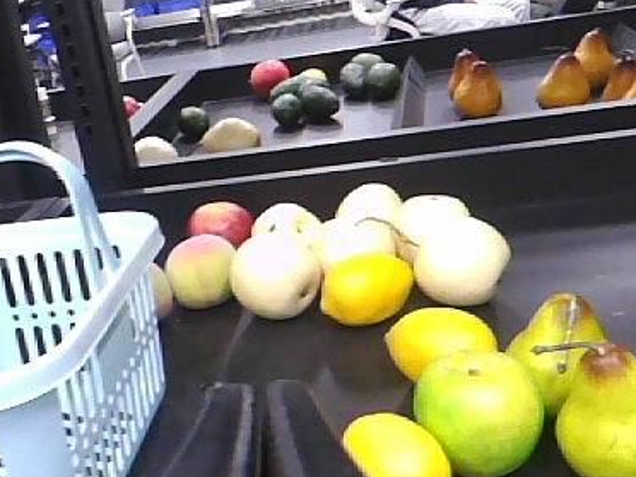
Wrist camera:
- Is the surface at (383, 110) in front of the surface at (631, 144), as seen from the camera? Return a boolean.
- false
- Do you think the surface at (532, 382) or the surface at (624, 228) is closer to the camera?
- the surface at (532, 382)
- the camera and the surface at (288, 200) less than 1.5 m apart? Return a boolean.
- true
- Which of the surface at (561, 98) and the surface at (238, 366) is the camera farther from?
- the surface at (561, 98)
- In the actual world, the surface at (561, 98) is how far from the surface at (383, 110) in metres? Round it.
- 0.33 m
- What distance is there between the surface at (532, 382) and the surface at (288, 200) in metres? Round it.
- 0.52 m
